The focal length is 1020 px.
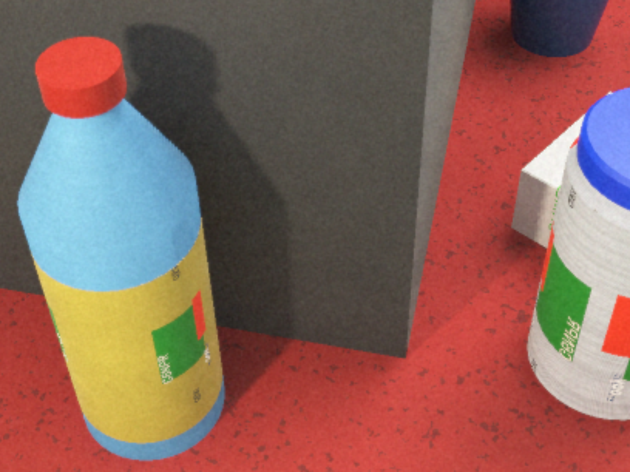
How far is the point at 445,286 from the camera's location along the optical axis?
1.787ft

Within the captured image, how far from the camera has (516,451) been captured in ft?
1.564

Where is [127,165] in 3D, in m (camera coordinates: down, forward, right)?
(-0.025, 0.365, -0.068)

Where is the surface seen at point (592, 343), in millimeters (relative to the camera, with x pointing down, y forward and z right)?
(46, 448, 120)

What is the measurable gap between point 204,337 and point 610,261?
0.171m

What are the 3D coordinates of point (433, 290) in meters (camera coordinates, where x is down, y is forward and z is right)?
(0.029, 0.543, 0.062)

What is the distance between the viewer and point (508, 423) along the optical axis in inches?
19.17

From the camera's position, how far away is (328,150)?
42.1 centimetres

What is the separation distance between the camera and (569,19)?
0.649m

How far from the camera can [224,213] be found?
46.4 centimetres

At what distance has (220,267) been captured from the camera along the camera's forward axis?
493mm

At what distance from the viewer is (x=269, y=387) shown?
19.76 inches

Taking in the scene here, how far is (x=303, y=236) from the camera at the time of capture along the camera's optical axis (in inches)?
18.25
